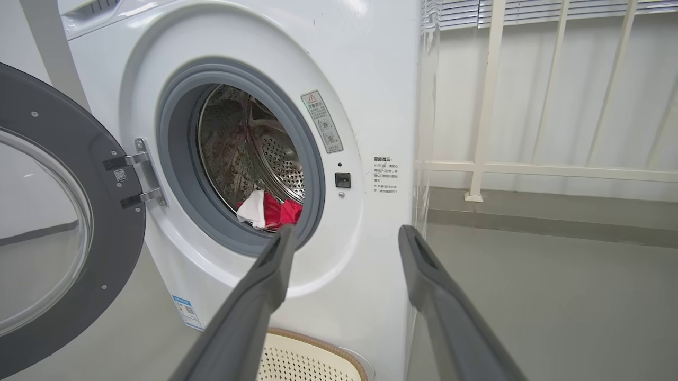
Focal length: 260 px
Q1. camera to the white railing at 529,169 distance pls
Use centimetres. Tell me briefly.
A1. About 113.7 cm.

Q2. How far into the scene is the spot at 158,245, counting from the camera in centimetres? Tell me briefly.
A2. Approximately 60.5 cm.

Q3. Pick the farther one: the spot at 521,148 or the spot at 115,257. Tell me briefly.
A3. The spot at 521,148.

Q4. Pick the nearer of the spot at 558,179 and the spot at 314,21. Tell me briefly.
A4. The spot at 314,21 is closer.

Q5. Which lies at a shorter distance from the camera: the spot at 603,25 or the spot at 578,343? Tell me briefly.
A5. Going with the spot at 578,343.

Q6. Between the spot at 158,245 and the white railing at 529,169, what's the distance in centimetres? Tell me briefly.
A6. Straight line: 141.3 cm.

